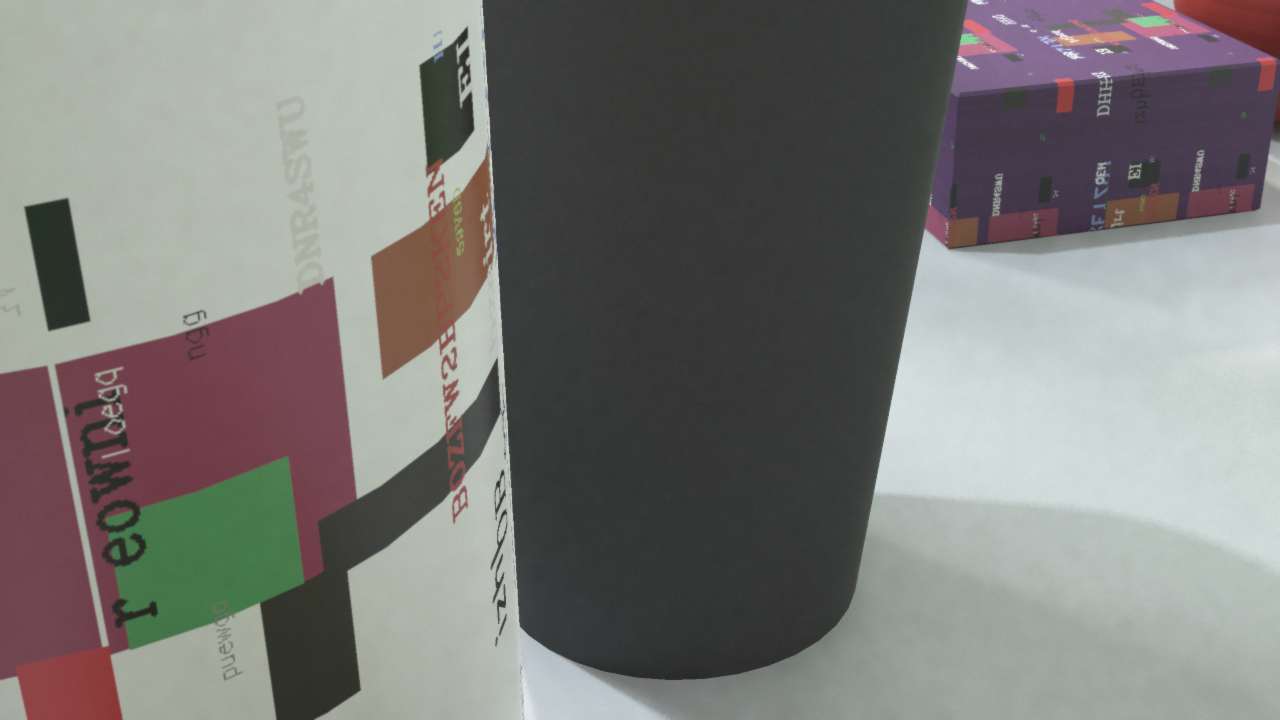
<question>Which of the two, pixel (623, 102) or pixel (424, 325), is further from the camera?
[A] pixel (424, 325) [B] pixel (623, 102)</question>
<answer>[B]</answer>
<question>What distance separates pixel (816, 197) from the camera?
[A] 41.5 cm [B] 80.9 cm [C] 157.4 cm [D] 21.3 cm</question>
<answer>[D]</answer>
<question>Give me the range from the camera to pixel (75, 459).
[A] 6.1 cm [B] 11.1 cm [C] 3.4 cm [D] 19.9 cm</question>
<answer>[B]</answer>
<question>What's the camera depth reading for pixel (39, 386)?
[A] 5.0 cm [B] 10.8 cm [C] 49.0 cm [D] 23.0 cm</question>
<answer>[B]</answer>
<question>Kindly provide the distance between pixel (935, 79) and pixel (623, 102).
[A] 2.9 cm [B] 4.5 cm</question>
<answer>[B]</answer>
